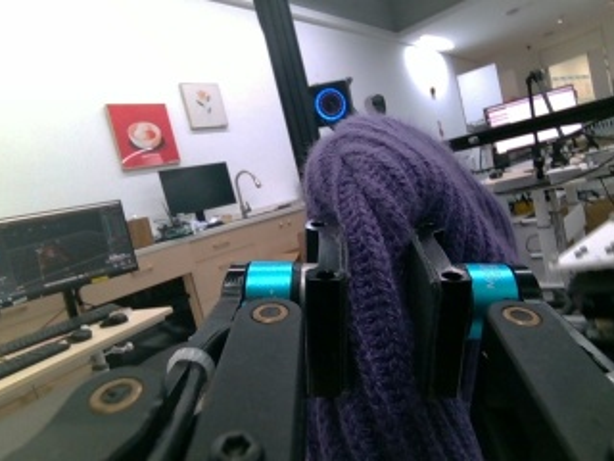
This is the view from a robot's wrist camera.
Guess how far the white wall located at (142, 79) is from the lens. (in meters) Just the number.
3.27
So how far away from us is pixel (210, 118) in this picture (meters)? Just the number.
3.62
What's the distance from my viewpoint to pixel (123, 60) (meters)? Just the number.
3.19
